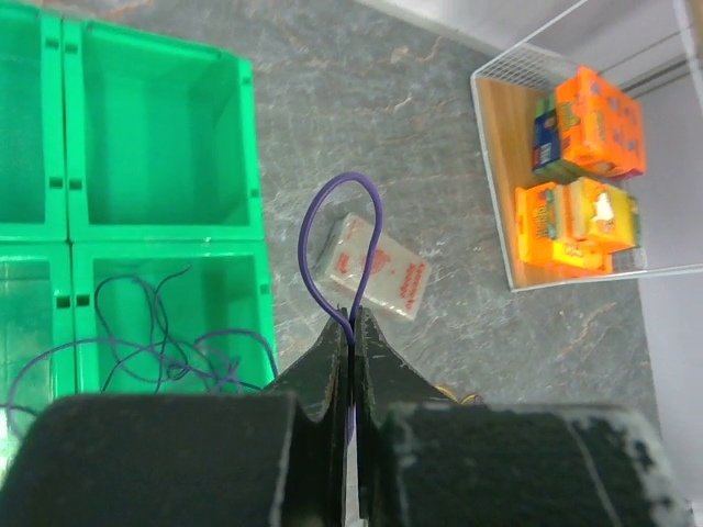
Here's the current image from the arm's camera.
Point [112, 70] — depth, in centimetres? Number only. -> 33.9
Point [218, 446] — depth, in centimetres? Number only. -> 3.1
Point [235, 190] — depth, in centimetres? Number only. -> 33.4
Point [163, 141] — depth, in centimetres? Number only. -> 36.3
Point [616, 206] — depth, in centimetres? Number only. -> 53.7
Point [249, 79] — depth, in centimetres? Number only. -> 32.9
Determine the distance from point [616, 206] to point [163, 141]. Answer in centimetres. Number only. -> 52.2
